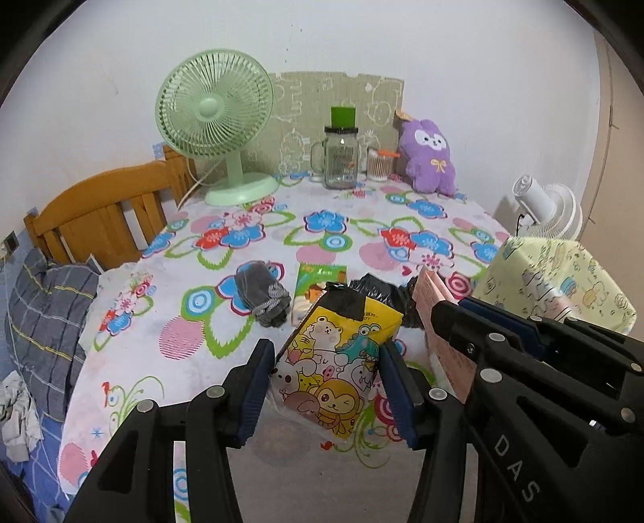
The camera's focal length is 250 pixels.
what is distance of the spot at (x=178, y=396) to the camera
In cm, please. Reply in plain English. It's 17.8 cm away.
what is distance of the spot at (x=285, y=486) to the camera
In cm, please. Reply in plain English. It's 13.0 cm away.
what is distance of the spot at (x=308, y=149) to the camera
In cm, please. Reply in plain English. It's 58.2 cm away.
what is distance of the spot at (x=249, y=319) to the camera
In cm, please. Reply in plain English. It's 24.9 cm away.
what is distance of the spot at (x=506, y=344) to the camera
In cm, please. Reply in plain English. It's 6.9 cm away.
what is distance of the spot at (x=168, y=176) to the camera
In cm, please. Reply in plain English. It's 52.4 cm away.
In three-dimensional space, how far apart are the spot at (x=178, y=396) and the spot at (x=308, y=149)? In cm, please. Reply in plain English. About 61.0 cm, straight-line.
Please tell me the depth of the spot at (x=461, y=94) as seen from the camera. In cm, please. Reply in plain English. It's 47.9 cm away.
